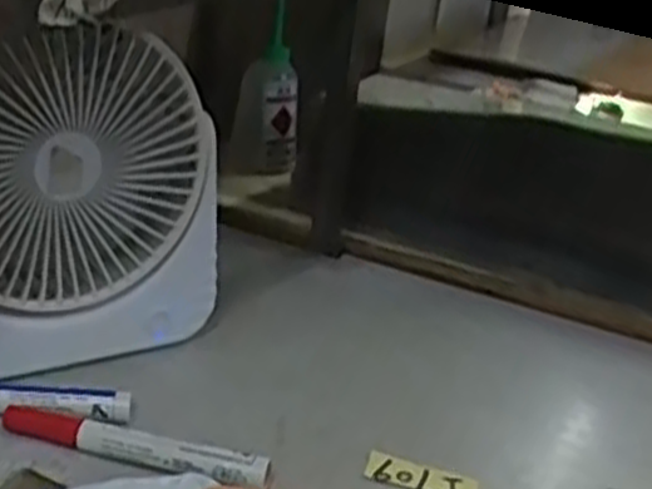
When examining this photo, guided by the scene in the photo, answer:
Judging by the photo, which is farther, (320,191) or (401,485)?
(320,191)

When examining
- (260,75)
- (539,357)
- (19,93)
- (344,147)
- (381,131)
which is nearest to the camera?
(19,93)

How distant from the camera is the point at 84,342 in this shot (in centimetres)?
57.3

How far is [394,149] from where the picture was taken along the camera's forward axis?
2.789 ft

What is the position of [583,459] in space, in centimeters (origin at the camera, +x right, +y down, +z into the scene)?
(13.9, 11.6, 55.8)

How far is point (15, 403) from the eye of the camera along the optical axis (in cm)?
51.9

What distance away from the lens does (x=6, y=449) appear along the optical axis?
504 mm

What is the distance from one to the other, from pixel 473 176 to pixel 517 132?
52 mm

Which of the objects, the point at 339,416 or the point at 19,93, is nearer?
the point at 19,93

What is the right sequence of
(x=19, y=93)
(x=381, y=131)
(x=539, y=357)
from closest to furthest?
(x=19, y=93) < (x=539, y=357) < (x=381, y=131)

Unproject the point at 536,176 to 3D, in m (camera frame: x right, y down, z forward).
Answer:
(0.153, -0.050, 0.752)

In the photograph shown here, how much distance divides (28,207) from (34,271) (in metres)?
0.037

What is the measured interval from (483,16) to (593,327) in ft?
3.537

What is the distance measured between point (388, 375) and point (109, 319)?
167mm

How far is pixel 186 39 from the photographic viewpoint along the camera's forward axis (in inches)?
40.33

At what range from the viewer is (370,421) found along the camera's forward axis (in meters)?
0.570

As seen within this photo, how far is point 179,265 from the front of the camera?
0.597m

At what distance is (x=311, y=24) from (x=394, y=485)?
48.7 centimetres

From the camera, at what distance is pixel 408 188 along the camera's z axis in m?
0.852

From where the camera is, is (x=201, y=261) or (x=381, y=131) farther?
(x=381, y=131)

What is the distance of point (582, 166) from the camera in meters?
0.709

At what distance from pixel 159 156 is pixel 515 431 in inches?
10.09

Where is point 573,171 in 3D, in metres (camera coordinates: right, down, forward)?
(0.169, -0.050, 0.708)
